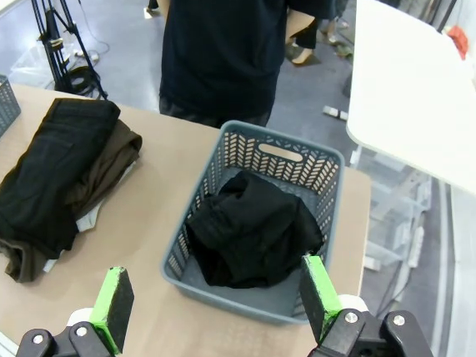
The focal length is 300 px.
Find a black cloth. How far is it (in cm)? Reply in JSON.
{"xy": [250, 232], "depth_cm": 42.3}
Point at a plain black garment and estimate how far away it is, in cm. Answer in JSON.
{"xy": [26, 209], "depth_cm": 44.7}
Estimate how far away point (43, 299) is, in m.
0.465
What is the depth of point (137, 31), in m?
2.465
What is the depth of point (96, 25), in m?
2.541
